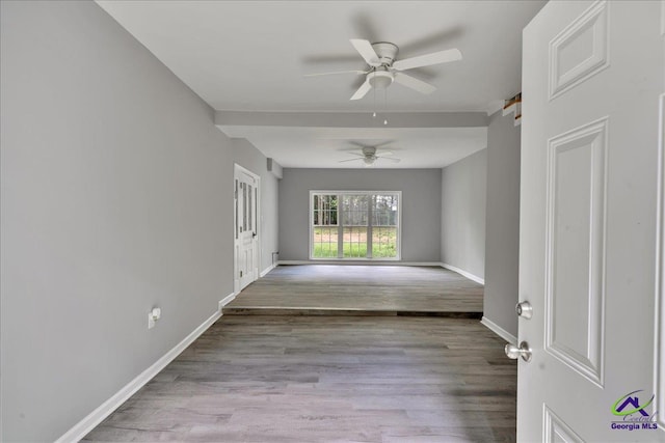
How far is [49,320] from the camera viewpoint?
1.64 m

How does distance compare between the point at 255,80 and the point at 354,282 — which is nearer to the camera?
the point at 255,80

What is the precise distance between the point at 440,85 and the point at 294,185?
5.49 metres

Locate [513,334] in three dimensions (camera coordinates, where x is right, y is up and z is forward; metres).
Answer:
(1.79, -1.12, 3.23)

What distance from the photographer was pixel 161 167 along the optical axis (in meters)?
2.68

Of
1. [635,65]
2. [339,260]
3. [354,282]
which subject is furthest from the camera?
[339,260]

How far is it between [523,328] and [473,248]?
5.53 m

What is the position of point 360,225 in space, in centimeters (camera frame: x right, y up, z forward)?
(70, -11, 832)

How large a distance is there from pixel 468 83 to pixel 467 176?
12.4 ft

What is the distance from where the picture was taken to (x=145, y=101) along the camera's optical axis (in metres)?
2.47

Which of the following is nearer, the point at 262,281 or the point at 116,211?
the point at 116,211

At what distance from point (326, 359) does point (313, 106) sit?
264cm

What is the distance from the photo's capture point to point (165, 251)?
2760mm

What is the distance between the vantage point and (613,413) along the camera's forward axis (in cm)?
74

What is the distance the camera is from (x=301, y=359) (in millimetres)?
2869

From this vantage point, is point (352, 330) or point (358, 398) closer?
point (358, 398)

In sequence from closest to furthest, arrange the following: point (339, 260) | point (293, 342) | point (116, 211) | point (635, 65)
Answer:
point (635, 65)
point (116, 211)
point (293, 342)
point (339, 260)

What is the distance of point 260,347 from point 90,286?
5.44 ft

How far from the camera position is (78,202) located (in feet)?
5.94

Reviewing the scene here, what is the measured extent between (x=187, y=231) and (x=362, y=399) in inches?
86.0

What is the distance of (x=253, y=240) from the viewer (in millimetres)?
5895

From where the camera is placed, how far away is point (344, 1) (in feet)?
6.38

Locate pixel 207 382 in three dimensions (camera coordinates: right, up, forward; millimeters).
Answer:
(-949, -1220, 2475)
